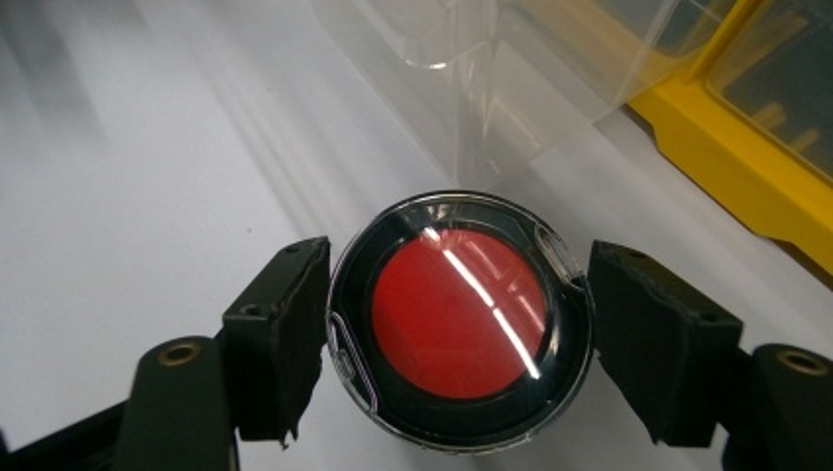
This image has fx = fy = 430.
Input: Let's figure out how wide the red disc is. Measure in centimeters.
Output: about 3.5 centimeters
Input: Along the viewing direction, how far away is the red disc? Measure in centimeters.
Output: about 8.6 centimeters
